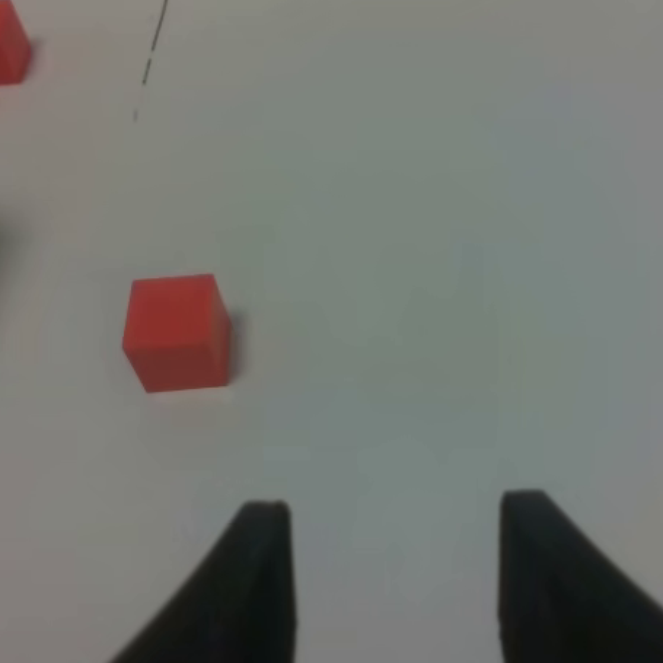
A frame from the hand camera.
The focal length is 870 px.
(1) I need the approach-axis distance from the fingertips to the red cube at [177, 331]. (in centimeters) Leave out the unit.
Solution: 24.9
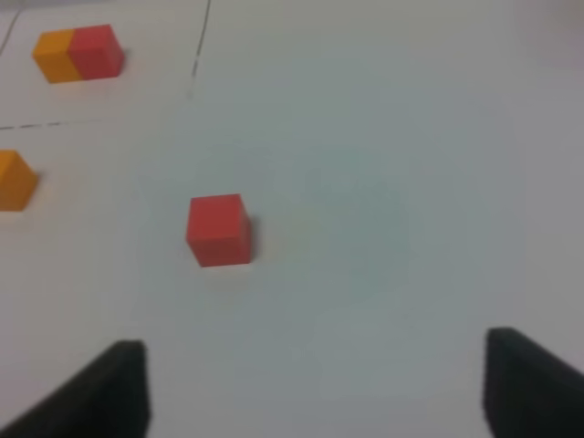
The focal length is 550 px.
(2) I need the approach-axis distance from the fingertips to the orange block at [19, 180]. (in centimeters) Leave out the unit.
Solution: 35.3
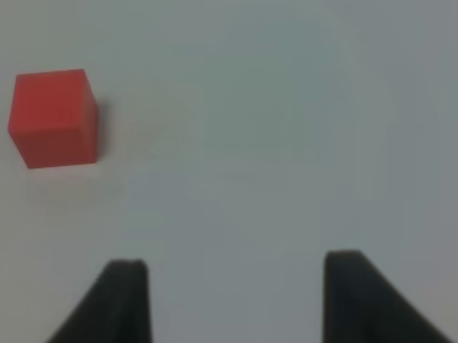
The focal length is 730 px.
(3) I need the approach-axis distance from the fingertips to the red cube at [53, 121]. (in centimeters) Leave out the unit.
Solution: 24.7
